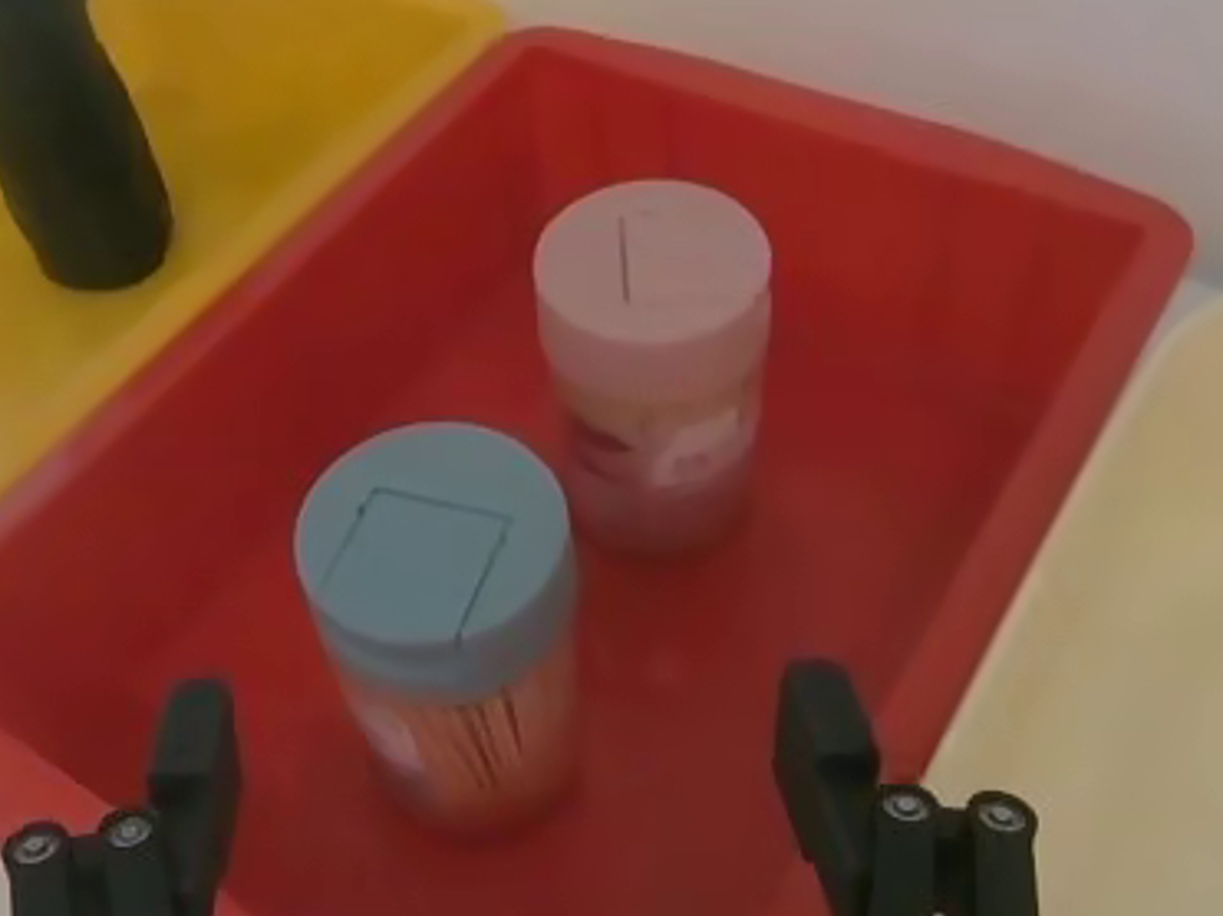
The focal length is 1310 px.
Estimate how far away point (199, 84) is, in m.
0.457
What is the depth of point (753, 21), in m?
0.412
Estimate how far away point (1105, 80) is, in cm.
35.7
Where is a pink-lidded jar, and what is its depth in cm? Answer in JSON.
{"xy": [654, 275], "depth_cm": 27.1}
